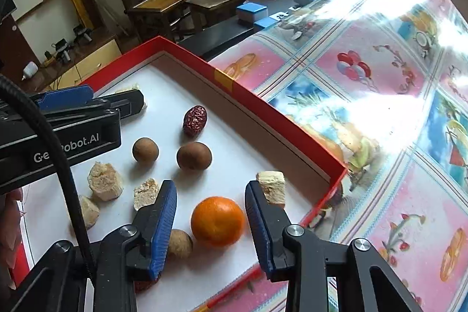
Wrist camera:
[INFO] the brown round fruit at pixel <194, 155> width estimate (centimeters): 2.6
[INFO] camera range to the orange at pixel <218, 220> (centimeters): 12.4
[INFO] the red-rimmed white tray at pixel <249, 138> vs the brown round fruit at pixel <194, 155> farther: red-rimmed white tray
